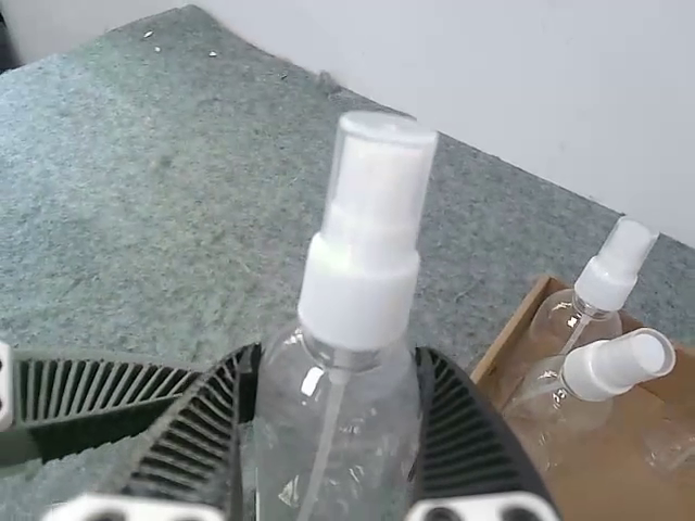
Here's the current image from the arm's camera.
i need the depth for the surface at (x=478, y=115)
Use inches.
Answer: 23.6 in
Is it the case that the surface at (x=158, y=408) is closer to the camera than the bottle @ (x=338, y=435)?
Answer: no
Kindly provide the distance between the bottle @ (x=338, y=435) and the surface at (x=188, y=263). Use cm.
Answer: 34.5 cm
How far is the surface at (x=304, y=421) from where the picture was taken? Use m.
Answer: 0.116 m
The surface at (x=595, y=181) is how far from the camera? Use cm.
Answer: 55.6 cm
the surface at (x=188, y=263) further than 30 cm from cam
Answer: yes
